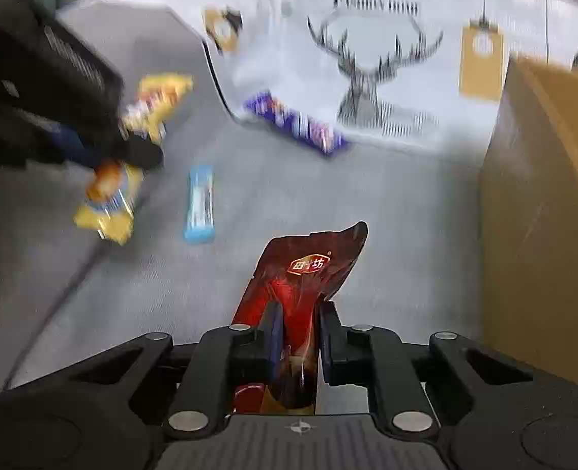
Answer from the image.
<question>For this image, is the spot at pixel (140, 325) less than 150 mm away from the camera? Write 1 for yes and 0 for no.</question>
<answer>0</answer>
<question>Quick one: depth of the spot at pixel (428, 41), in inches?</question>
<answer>18.0 in</answer>
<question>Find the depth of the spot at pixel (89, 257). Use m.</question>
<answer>0.276 m</answer>
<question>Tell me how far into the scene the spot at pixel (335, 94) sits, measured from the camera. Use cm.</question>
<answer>47.8 cm</answer>
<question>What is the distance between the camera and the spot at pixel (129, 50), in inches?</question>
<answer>11.0 in</answer>
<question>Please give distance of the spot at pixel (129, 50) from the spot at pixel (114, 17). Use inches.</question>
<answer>2.2 in</answer>
